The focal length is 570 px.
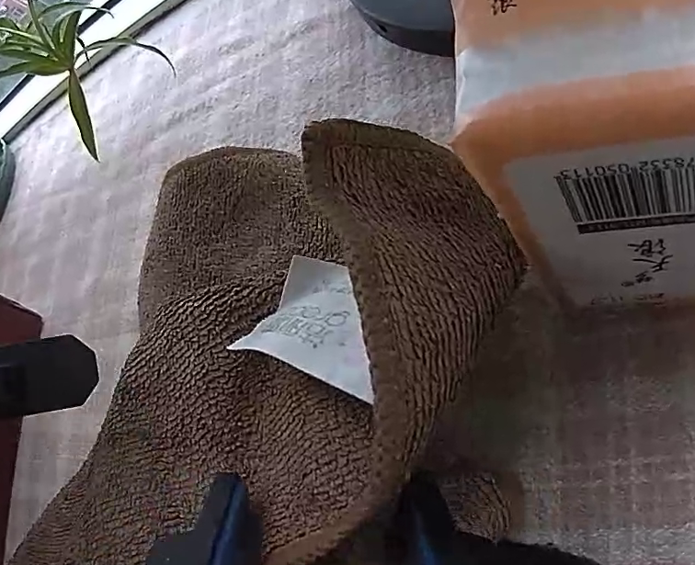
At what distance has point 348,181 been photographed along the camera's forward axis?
4.48 inches

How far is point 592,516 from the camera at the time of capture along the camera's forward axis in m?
0.131

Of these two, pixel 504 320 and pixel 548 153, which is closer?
pixel 548 153

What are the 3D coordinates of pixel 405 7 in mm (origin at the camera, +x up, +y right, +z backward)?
(116, 25, -217)

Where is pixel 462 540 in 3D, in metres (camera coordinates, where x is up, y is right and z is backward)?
(-0.043, 0.020, -0.087)

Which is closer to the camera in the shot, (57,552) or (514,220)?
(514,220)

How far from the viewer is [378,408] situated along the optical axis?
9.3 centimetres

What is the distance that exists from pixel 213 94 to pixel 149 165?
0.183 ft

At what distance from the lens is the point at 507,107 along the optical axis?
3.45 inches

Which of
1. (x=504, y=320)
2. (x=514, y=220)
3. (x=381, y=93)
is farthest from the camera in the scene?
(x=381, y=93)

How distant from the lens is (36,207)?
40.1cm

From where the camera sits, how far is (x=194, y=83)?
0.318 m

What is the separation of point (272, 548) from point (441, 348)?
0.171 ft

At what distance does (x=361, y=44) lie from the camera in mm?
247

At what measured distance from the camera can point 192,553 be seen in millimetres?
84

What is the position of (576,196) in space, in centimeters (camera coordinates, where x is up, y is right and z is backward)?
(1.6, 4.2, -9.7)

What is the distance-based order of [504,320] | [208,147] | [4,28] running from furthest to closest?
[4,28] > [208,147] > [504,320]

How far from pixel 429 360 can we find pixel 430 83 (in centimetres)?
15.1

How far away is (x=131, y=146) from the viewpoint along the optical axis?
335mm

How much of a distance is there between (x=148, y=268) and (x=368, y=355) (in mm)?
156

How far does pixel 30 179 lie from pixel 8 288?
0.349 ft

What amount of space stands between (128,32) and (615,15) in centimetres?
41.2
